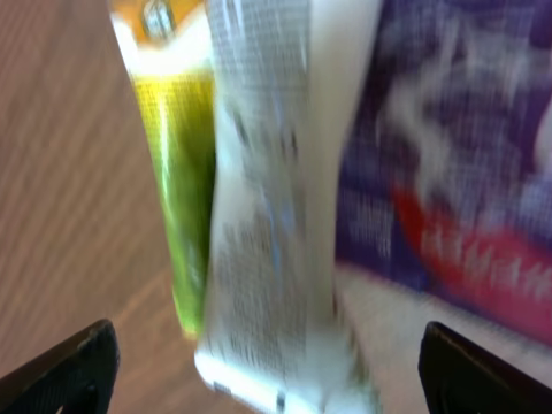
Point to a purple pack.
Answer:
[500, 173]

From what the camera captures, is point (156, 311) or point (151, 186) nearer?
point (151, 186)

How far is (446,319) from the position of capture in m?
0.198

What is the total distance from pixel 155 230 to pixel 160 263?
21 millimetres

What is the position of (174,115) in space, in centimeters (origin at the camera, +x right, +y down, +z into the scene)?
(-3.4, -3.0, 12.3)

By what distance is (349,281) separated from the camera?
200 millimetres

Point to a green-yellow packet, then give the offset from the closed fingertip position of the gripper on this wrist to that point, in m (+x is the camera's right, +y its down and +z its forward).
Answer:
[179, 207], offset (-0.032, -0.034, 0.037)

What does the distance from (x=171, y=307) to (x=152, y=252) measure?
38 millimetres

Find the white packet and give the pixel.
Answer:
[270, 231]

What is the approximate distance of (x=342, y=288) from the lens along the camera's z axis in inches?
7.92

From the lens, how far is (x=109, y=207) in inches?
8.23

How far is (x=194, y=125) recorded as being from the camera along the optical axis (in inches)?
4.90

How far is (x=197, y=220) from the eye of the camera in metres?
0.133

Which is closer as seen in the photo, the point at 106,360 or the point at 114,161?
the point at 106,360

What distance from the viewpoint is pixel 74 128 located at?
195mm

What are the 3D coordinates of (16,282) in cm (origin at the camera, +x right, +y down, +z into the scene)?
(-17.4, 5.0, 24.3)

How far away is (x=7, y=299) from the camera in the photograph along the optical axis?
25.1 cm

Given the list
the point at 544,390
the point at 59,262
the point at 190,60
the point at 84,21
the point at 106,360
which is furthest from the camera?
the point at 59,262

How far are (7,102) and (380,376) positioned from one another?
0.259 meters

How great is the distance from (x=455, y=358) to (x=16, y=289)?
0.272 meters
